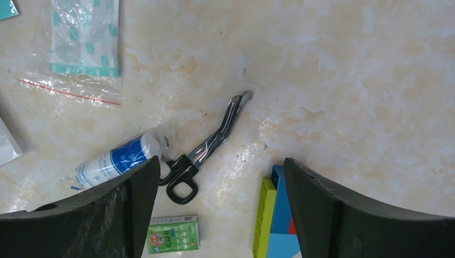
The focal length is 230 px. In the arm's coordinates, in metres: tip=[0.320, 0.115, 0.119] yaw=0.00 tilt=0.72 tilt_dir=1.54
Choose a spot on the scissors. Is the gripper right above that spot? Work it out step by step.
Scissors: pixel (185, 166)
Spot straight below the gripper: (220, 135)
Error right in the image ≈ -0.038 m
Error up in the image ≈ -0.035 m
Image right, in the arm's axes = (cos(yaw), sin(yaw)) = (cos(0.00), sin(0.00)) = (1.000, 0.000)
Image up, in the arm's axes = (-sin(yaw), cos(yaw)) = (0.000, 1.000)
Move = error right * image right + error up * image up = -0.038 * (1.000, 0.000) + (-0.035) * (0.000, 1.000) = (-0.038, -0.035) m
New position = tip + move = (0.320, 0.115) + (-0.038, -0.035) = (0.282, 0.080) m
Length of the move = sqrt((-0.038)^2 + (-0.035)^2) = 0.052 m
Lined up (within 0.02 m)? 0.052 >= 0.02, so no
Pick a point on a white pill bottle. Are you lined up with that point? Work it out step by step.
White pill bottle: pixel (109, 166)
Spot straight below the gripper: (220, 135)
Error right in the image ≈ -0.108 m
Error up in the image ≈ -0.025 m
Image right, in the arm's axes = (cos(yaw), sin(yaw)) = (cos(0.00), sin(0.00)) = (1.000, 0.000)
Image up, in the arm's axes = (-sin(yaw), cos(yaw)) = (0.000, 1.000)
Move = error right * image right + error up * image up = -0.108 * (1.000, 0.000) + (-0.025) * (0.000, 1.000) = (-0.108, -0.025) m
New position = tip + move = (0.320, 0.115) + (-0.108, -0.025) = (0.212, 0.090) m
Length of the move = sqrt((-0.108)^2 + (-0.025)^2) = 0.111 m
Lined up (within 0.02 m)? 0.111 >= 0.02, so no
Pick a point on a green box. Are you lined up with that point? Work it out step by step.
Green box: pixel (173, 234)
Spot straight below the gripper: (220, 135)
Error right in the image ≈ -0.053 m
Error up in the image ≈ -0.109 m
Image right, in the arm's axes = (cos(yaw), sin(yaw)) = (cos(0.00), sin(0.00)) = (1.000, 0.000)
Image up, in the arm's axes = (-sin(yaw), cos(yaw)) = (0.000, 1.000)
Move = error right * image right + error up * image up = -0.053 * (1.000, 0.000) + (-0.109) * (0.000, 1.000) = (-0.053, -0.109) m
New position = tip + move = (0.320, 0.115) + (-0.053, -0.109) = (0.267, 0.006) m
Length of the move = sqrt((-0.053)^2 + (-0.109)^2) = 0.121 m
Lined up (within 0.02 m)? 0.121 >= 0.02, so no
